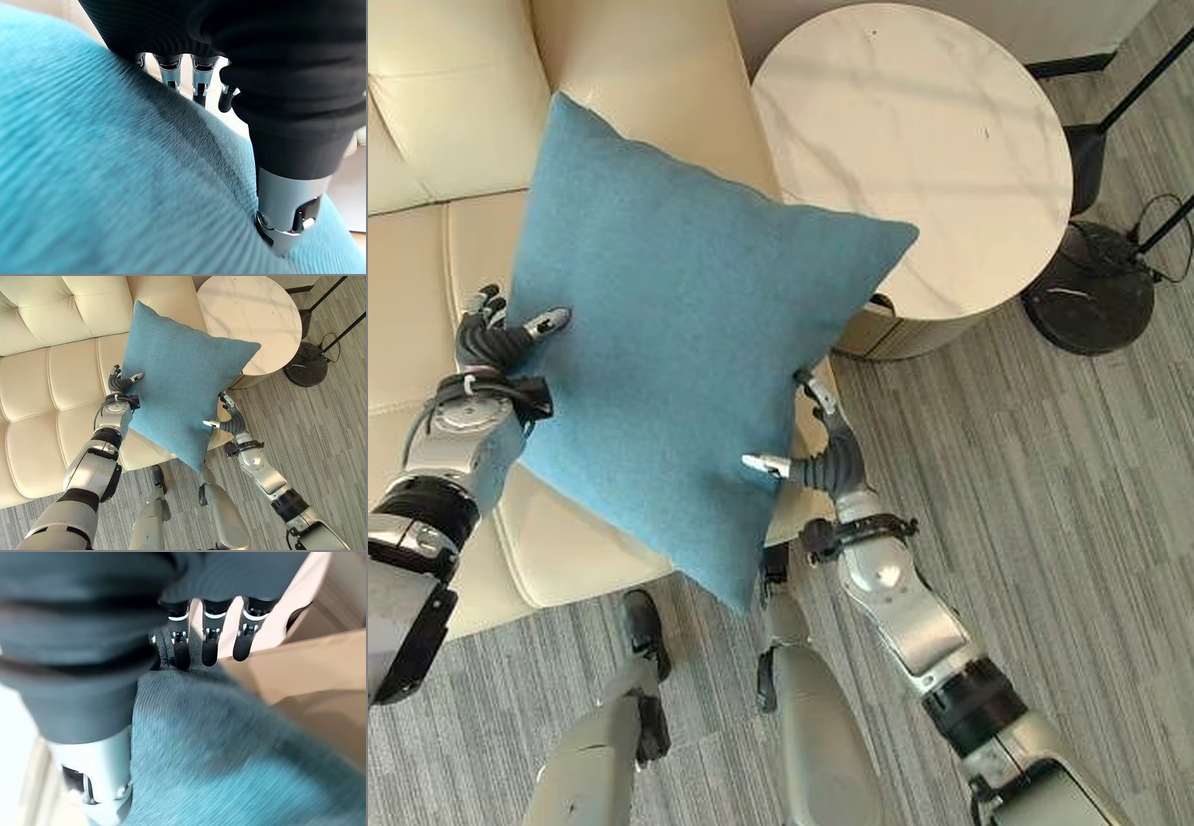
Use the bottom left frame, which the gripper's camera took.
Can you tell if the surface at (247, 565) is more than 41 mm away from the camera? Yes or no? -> Yes.
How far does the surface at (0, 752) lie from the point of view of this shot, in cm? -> 62.0
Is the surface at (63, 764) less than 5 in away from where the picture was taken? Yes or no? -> Yes.
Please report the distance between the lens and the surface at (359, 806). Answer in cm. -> 10.6
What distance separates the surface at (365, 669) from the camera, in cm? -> 17.9
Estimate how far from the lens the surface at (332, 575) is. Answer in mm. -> 445
